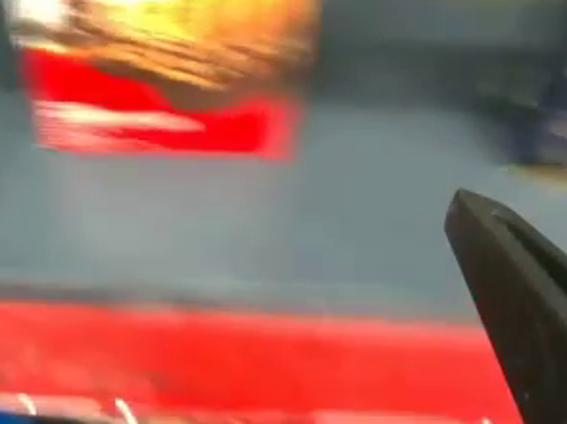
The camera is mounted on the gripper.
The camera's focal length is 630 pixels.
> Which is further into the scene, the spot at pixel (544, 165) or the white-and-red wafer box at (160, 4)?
spot at pixel (544, 165)
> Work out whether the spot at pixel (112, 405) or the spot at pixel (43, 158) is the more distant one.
spot at pixel (43, 158)
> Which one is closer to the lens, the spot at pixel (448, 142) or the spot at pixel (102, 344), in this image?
spot at pixel (102, 344)
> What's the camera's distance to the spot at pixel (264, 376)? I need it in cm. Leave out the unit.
22
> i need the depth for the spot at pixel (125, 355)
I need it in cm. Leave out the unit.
21
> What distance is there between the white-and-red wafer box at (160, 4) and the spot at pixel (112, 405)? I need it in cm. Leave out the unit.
14
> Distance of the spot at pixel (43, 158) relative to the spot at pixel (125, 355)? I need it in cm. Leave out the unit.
10
